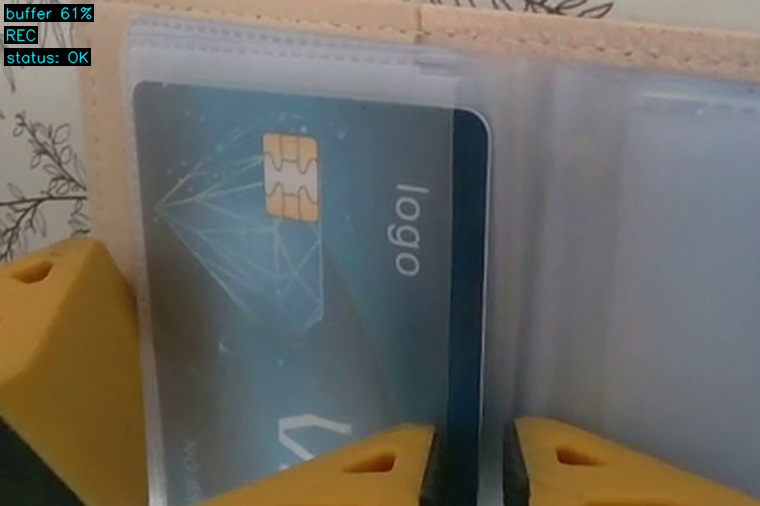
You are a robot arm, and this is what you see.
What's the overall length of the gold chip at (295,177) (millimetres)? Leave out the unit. 11
